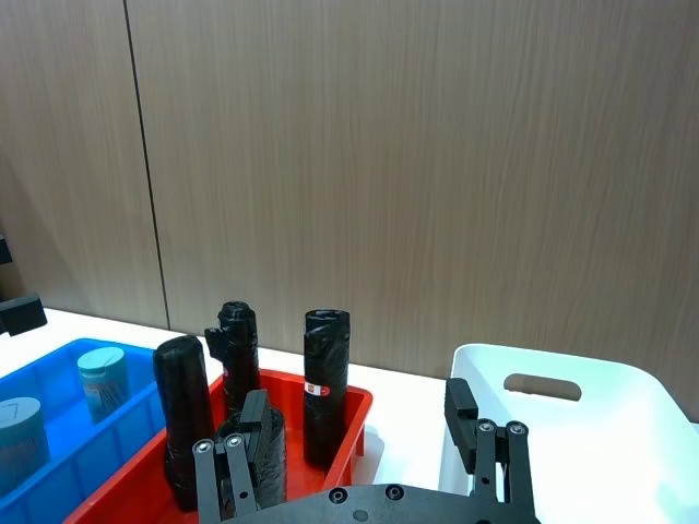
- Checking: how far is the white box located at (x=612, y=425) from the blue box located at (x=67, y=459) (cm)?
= 52.8
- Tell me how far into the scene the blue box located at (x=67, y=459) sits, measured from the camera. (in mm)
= 369
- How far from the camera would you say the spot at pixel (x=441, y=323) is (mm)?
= 595
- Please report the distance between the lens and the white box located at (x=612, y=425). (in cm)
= 45.0
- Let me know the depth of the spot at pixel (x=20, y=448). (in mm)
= 392
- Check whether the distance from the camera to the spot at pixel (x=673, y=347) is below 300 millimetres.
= No
